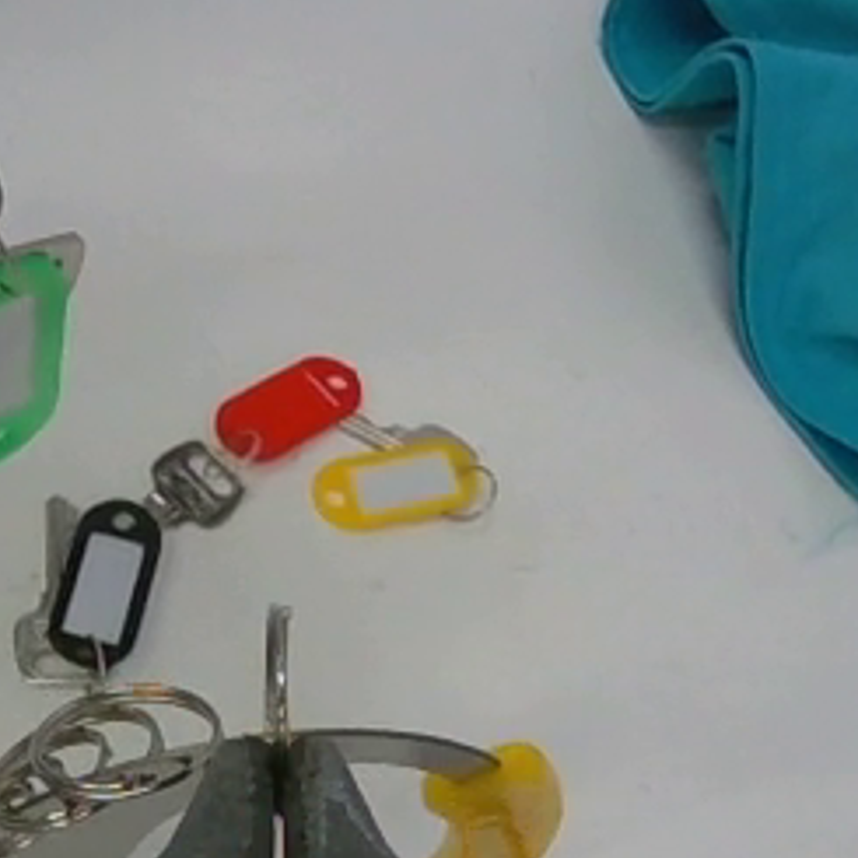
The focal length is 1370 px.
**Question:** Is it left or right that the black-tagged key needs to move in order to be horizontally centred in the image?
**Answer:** right

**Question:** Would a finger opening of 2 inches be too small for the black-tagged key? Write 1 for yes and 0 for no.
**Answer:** 0

